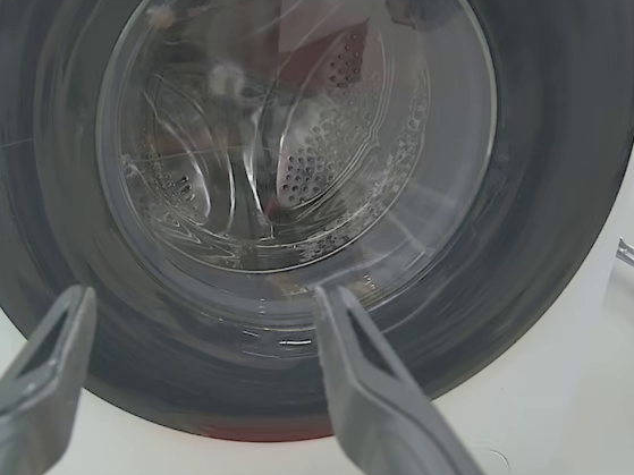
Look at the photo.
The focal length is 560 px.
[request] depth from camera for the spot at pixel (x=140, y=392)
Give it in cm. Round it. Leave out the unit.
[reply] 43
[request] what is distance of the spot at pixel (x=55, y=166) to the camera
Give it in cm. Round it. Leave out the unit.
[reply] 36
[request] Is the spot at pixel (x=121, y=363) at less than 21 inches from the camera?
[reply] yes
